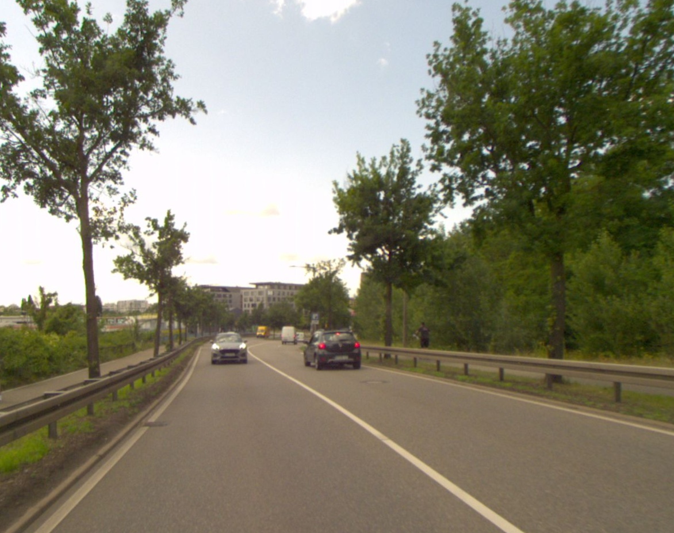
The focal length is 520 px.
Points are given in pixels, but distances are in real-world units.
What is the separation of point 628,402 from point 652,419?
2.21 metres

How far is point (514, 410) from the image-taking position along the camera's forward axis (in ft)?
34.4

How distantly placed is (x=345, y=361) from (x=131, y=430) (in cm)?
1103

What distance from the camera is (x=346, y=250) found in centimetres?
2404

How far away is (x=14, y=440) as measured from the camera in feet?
15.4

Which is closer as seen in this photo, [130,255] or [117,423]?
[117,423]

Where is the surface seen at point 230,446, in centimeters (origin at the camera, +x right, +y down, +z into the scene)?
(-157, 259, 717)

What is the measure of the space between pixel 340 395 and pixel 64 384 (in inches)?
354

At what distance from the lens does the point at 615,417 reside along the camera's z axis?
9.21 metres

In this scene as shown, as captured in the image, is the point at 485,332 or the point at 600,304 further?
the point at 485,332

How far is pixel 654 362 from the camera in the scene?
18.8 m

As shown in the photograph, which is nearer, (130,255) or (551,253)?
(551,253)

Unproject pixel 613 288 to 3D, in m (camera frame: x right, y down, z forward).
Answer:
(10.85, 1.06, 23.48)

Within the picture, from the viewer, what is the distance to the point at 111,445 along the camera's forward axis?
22.9 feet

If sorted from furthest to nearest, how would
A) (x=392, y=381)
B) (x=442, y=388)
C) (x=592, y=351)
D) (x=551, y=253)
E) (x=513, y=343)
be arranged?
(x=513, y=343), (x=592, y=351), (x=392, y=381), (x=442, y=388), (x=551, y=253)

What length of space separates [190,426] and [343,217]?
58.6ft

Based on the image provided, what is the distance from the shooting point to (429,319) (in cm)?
3141

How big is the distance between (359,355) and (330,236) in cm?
823

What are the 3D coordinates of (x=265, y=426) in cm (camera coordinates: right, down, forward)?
(-129, 279, 882)

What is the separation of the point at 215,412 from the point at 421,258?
1539cm

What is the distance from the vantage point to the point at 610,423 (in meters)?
8.92

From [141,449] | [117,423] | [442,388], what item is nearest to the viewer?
[141,449]

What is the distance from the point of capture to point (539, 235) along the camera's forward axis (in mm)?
12766
